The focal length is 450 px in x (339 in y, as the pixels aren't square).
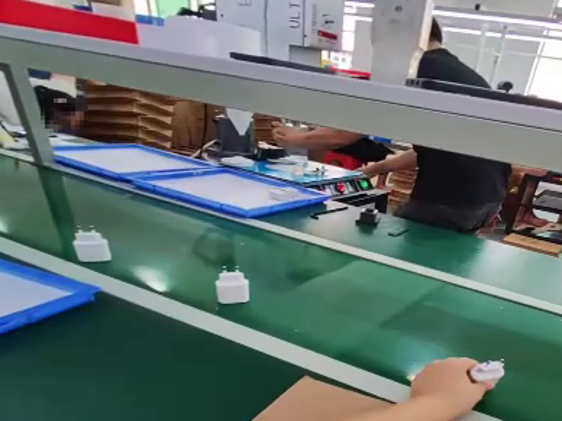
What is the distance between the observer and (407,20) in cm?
62.8

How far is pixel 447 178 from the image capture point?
1319 mm

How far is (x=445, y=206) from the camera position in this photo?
132.2 centimetres

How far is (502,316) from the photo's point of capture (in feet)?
2.42

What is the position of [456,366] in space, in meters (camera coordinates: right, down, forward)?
(0.200, 0.245, 0.486)

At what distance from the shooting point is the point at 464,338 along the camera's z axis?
672mm

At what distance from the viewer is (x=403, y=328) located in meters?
0.71

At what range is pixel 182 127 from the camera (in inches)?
213.03

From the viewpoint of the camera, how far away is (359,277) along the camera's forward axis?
0.93 m

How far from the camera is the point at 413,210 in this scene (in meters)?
1.38
